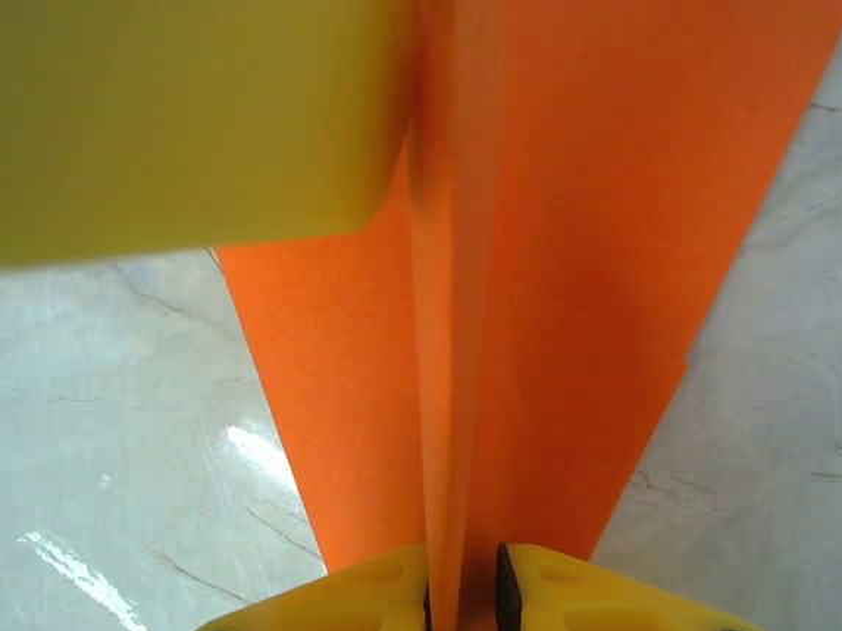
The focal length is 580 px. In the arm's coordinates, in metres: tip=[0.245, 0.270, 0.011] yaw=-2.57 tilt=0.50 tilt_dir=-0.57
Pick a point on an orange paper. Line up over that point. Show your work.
Orange paper: pixel (592, 175)
Where the gripper would land: (472, 573)
Gap right in the picture ≈ 0.020 m
Gap up in the picture ≈ 0.062 m
Picture right, in the arm's axes = (cos(yaw), sin(yaw)) = (cos(-2.57), sin(-2.57)) = (-0.841, -0.541)
Picture up, in the arm's axes = (-sin(yaw), cos(yaw)) = (0.541, -0.841)
Move = gap right * picture right + gap up * picture up = 0.020 * (-0.841, -0.541) + 0.062 * (0.541, -0.841) = (0.017, -0.063) m
Goal = tip + move = (0.245, 0.270) + (0.017, -0.063) = (0.262, 0.207) m
Distance to move = sqrt(0.017^2 + (-0.063)^2) = 0.065 m
Lined up to begin with (within 0.02 m)? 0.065 >= 0.02, so no
